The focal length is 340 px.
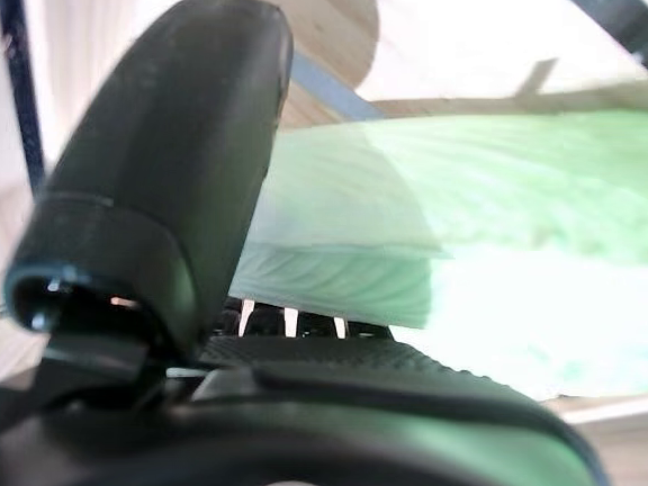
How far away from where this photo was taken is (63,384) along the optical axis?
47 mm

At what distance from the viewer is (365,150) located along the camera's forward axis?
170mm

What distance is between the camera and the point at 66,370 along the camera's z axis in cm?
4.8

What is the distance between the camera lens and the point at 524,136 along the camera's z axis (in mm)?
162

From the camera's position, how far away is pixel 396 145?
0.170m

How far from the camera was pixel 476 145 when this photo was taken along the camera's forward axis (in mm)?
165

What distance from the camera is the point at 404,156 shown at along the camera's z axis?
16.9 centimetres

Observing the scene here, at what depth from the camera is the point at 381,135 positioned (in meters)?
0.170
